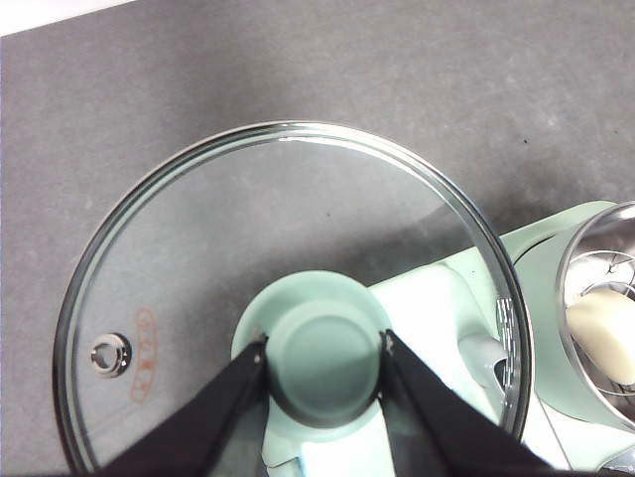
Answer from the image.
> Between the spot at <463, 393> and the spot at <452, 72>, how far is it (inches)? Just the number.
13.2
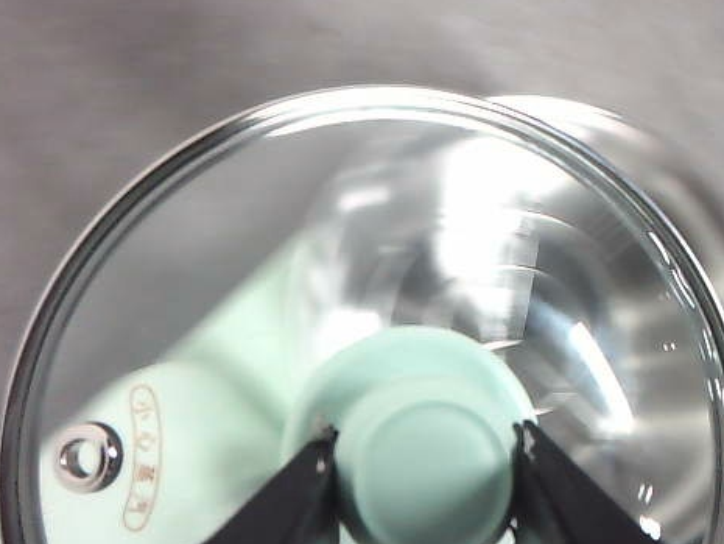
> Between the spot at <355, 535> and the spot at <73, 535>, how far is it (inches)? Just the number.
3.0
